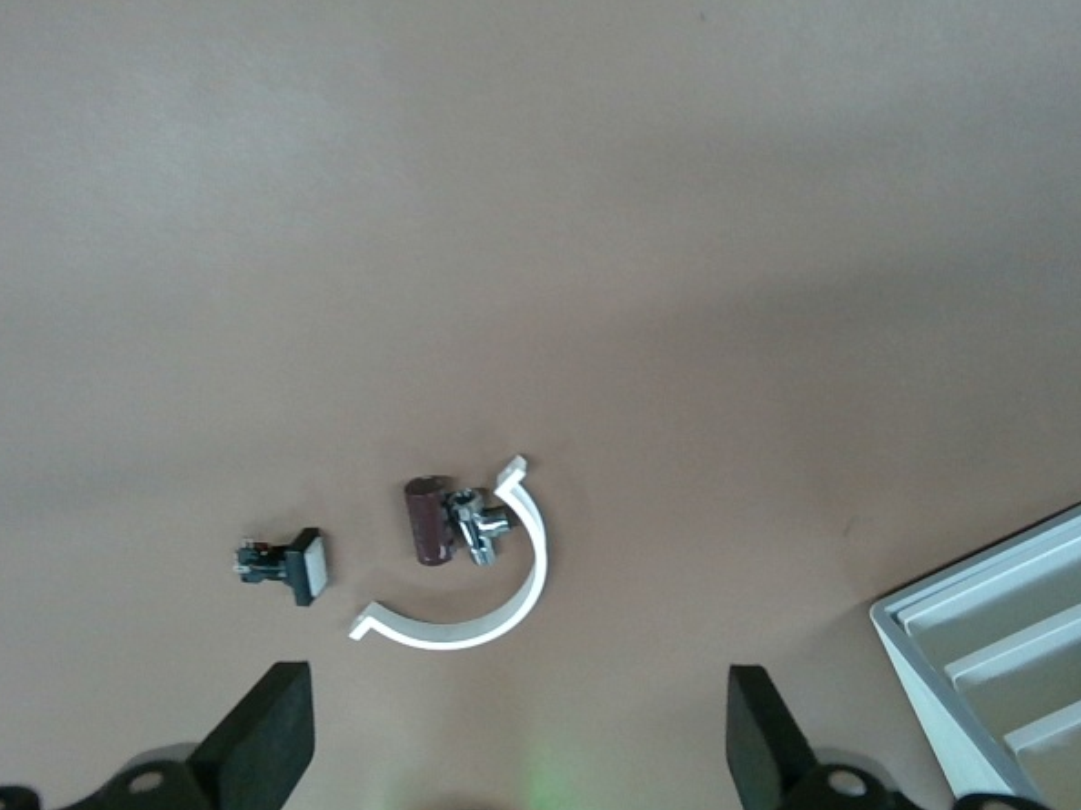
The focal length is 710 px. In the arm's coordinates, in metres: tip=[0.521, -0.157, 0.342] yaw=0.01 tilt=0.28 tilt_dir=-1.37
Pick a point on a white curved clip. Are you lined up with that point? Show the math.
White curved clip: at (419, 634)
Spot straight below the gripper: (519, 347)
Error right in the image ≈ -0.090 m
Error up in the image ≈ -0.228 m
Image right, in the arm's axes = (cos(yaw), sin(yaw)) = (cos(0.01), sin(0.01)) = (1.000, 0.010)
Image up, in the arm's axes = (-sin(yaw), cos(yaw)) = (-0.010, 1.000)
Move = error right × image right + error up × image up = -0.090 × (1.000, 0.010) + (-0.228) × (-0.010, 1.000) = (-0.088, -0.229) m
Target = tip + move = (0.521, -0.157) + (-0.088, -0.229) = (0.433, -0.386) m
Length of the move = √((-0.088)² + (-0.229)²) = 0.245 m
Lined up (within 0.02 m)? 0.245 ≥ 0.02, so no
